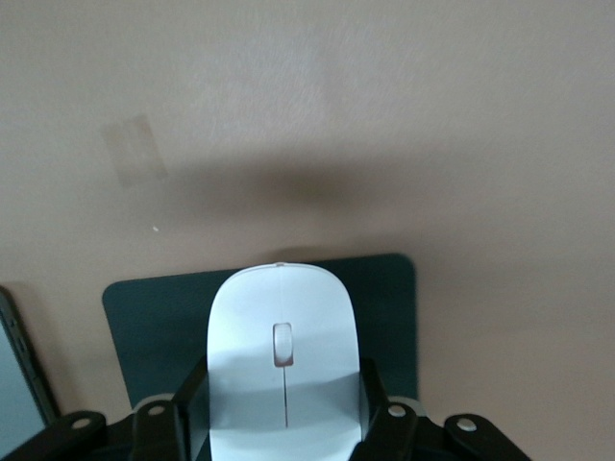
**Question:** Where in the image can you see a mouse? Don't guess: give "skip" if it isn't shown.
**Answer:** <283, 360>

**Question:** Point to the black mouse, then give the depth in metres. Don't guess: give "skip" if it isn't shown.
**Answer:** skip

